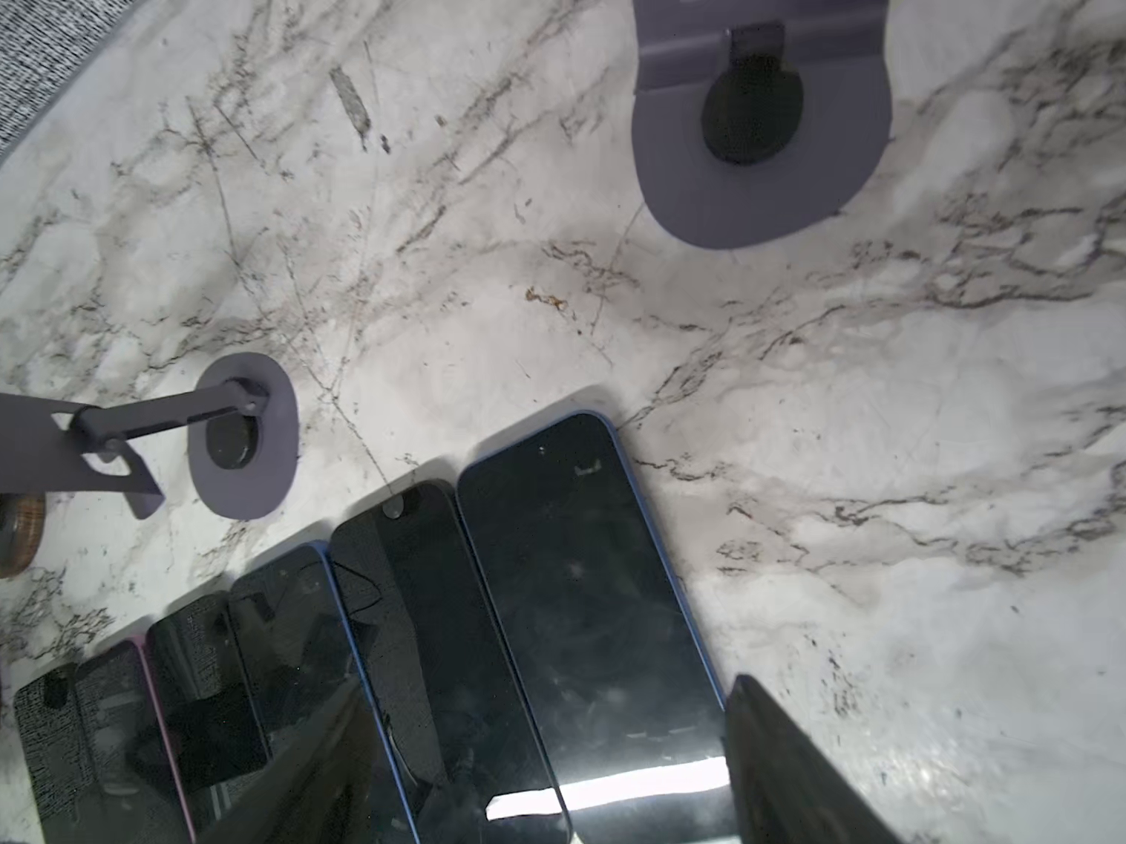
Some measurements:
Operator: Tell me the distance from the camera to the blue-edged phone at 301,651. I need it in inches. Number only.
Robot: 9
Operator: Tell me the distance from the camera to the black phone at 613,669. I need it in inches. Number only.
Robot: 7
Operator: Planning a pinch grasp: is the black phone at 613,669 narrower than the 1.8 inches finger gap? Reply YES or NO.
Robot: NO
